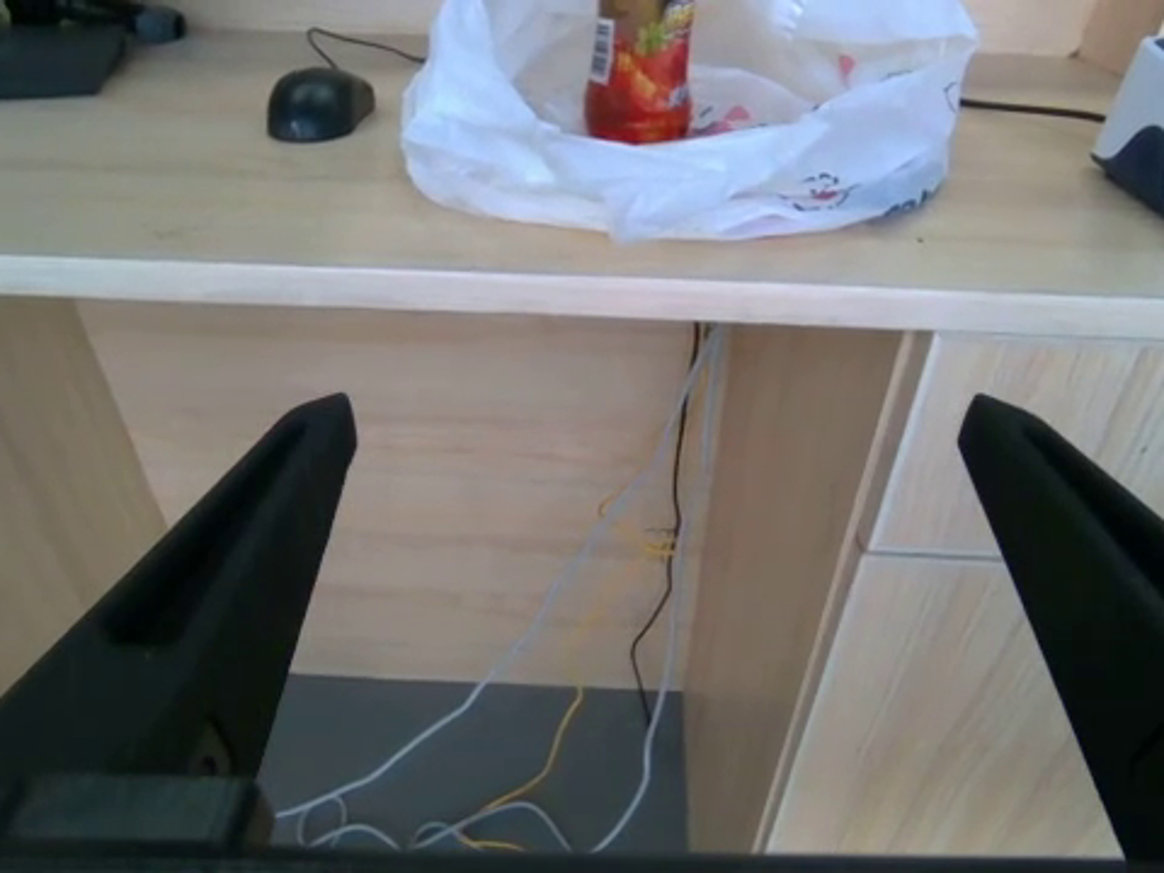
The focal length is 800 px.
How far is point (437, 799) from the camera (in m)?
1.152
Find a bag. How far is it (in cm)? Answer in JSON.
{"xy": [813, 153], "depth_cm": 34.4}
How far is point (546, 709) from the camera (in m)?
1.236
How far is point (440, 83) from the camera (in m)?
0.297
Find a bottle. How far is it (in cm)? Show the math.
Position in the image: (636, 98)
Edge pixels: (593, 71), (688, 73)
Apparent size = √((688 − 593)² + (73 − 71)²) = 95 px
Actual size ≈ 5.5 cm
Depth = focal length × actual size / apparent size = 800 × 5.5 / 95 = 46.3 cm
